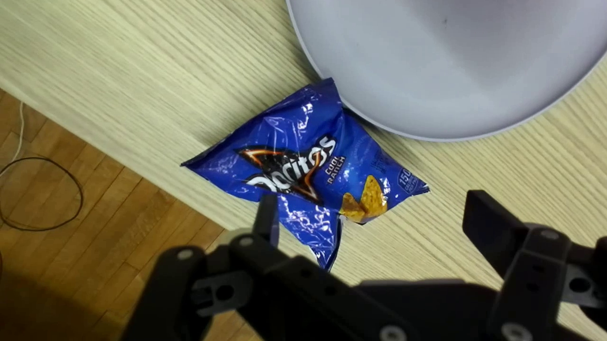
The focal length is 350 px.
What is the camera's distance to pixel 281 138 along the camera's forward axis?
0.23m

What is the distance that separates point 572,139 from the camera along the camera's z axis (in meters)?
0.31

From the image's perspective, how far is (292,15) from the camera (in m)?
0.25

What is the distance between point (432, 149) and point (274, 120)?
0.491 ft

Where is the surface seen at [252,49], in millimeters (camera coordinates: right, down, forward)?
(-40, -91, 261)

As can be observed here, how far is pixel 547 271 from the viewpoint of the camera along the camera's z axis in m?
0.09

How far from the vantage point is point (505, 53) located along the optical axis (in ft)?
0.89

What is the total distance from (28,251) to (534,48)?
4.451 ft

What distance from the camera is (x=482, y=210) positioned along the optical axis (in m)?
0.14

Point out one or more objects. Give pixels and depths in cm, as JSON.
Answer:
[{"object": "grey plate", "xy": [440, 95], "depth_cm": 27.9}]

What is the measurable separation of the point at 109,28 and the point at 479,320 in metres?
0.28

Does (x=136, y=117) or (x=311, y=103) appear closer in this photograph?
(x=311, y=103)

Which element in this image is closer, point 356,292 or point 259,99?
point 356,292

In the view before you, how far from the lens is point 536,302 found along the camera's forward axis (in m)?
0.08

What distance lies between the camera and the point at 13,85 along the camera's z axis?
0.26 meters

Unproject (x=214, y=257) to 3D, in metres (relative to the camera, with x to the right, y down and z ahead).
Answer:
(-0.030, 0.029, 0.115)

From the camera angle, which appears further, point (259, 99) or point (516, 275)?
point (259, 99)

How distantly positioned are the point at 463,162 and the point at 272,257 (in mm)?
254
